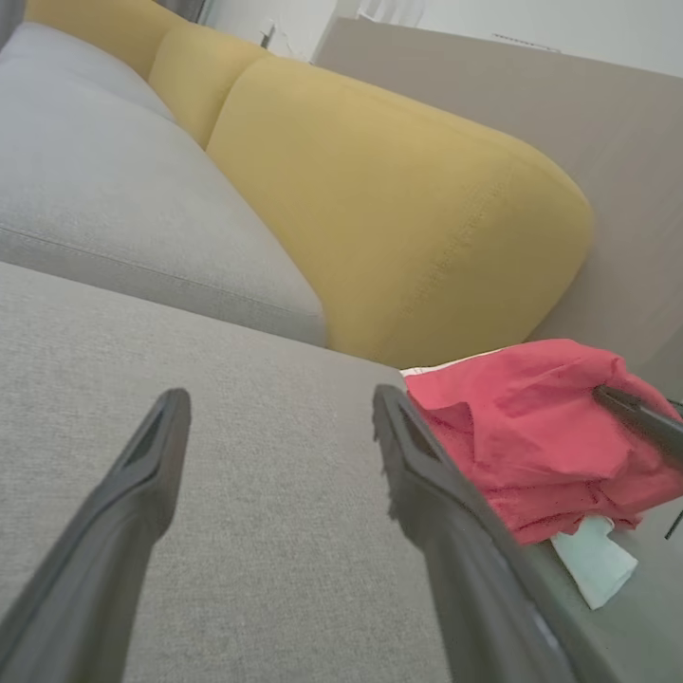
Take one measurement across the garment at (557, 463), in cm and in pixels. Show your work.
Physical size ~ 14.1 cm
Opposite edges: (531, 342), (573, 533)
Size in pixels = sqrt((573 - 531)**2 + (533 - 342)**2) = 196 px
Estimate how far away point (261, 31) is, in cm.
208.4
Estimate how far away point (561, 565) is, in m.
0.34
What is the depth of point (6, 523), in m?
0.18
